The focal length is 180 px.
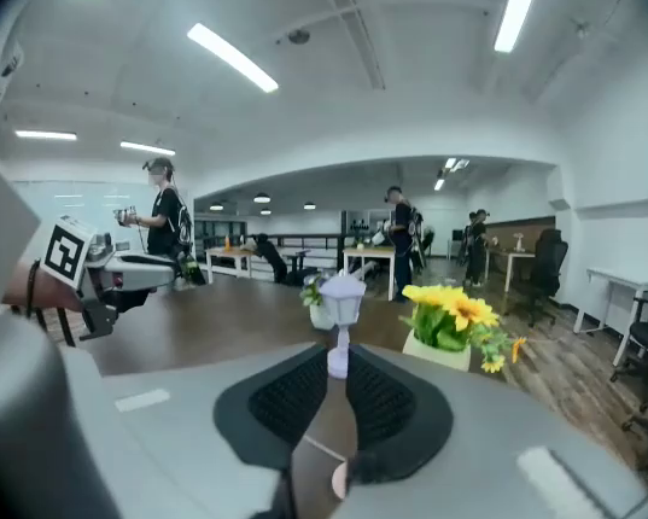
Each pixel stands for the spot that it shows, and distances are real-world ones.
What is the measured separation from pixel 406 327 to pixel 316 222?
5359mm

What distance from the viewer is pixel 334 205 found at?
5.330 meters

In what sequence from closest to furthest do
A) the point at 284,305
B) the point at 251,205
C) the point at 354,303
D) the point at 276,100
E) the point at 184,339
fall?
the point at 354,303 → the point at 184,339 → the point at 284,305 → the point at 276,100 → the point at 251,205

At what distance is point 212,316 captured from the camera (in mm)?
543

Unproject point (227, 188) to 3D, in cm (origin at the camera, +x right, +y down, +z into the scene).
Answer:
(-237.3, -169.5, 399.9)

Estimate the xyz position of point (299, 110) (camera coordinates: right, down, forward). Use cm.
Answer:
(-48.9, -271.2, 273.2)

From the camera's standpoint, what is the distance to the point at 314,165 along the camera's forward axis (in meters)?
2.849

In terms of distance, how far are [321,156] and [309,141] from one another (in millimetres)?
388

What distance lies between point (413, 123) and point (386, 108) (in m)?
0.495

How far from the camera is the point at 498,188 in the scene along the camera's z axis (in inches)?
119.11

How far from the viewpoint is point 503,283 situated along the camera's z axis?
2844mm

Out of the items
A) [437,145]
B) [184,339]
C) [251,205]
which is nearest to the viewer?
[184,339]

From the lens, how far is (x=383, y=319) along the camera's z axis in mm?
528

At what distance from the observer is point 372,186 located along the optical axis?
15.742 ft

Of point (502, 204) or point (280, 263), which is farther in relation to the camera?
point (502, 204)

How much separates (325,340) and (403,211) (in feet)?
7.138

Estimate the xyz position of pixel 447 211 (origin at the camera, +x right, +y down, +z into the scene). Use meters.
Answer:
(3.678, -1.427, 4.622)

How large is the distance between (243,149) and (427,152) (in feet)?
12.006

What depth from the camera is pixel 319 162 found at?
2.798 m

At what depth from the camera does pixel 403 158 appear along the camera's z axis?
227.4cm

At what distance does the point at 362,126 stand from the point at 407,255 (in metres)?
2.092

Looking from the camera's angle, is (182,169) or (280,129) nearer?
(280,129)

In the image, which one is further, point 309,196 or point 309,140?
point 309,196
